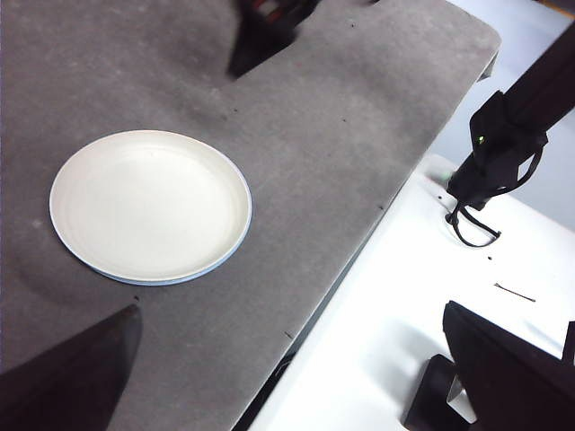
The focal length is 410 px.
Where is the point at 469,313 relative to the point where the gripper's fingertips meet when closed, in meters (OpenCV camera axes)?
(0.046, -0.004, -0.014)

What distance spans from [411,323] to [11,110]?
0.545 metres

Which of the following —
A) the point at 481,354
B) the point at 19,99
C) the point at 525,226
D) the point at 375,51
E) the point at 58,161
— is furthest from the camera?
the point at 375,51

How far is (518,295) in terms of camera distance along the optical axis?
514 millimetres

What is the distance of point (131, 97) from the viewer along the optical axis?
21.94 inches

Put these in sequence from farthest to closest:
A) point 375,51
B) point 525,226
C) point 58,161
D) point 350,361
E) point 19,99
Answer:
point 375,51 → point 525,226 → point 19,99 → point 58,161 → point 350,361

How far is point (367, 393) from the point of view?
1.348 ft

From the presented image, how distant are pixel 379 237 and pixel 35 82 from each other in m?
0.491

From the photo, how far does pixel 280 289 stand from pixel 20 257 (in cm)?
26.6

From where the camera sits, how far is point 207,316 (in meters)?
0.419

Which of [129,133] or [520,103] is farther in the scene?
[129,133]

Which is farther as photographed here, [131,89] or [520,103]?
[131,89]

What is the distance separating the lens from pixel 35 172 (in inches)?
18.32

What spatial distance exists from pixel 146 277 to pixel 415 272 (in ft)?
1.021

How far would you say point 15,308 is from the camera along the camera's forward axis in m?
0.384

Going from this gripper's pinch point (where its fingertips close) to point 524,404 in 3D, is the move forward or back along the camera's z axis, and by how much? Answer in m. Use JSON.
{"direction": "back", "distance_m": 0.039}

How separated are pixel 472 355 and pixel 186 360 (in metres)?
0.340

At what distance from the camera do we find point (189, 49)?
63.6 centimetres

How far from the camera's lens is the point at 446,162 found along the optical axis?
62.1 centimetres

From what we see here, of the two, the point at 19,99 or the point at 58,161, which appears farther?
the point at 19,99

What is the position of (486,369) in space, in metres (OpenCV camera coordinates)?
(0.046, 0.037, 0.098)

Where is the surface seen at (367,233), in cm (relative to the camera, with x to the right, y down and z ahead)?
(9.4, 2.3, 52.2)

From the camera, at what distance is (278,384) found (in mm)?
397

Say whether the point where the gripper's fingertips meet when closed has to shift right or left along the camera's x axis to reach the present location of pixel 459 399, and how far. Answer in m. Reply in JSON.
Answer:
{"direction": "right", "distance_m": 0.128}

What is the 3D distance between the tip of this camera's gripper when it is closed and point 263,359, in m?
0.308

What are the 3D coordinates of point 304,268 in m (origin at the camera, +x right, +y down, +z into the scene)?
(0.011, 0.062, 0.474)

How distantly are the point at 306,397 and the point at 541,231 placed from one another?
1.360ft
